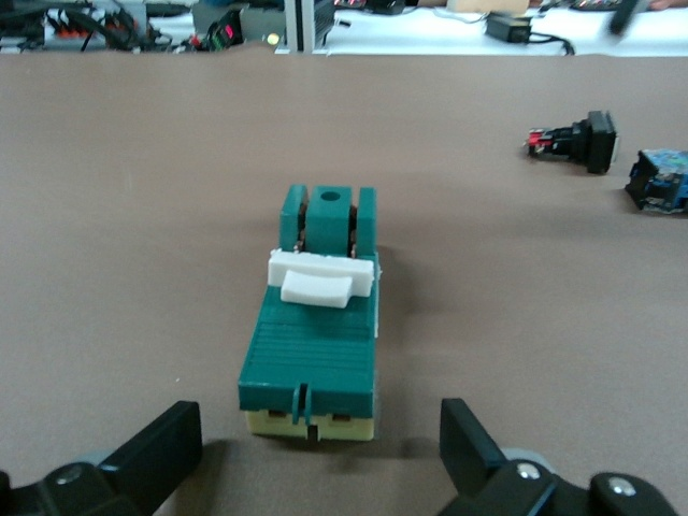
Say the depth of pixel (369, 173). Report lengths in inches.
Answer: Somewhere near 12 in.
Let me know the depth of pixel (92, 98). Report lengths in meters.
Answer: 0.46 m from the camera.
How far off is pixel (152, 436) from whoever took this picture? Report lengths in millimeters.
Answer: 122 mm, roughly.
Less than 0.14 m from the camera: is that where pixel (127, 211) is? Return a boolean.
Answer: False
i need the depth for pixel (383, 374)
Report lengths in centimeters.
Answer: Pixel (383, 374) sits about 17 cm away.
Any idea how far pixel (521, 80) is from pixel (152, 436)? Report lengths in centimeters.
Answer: Estimated: 57 cm.
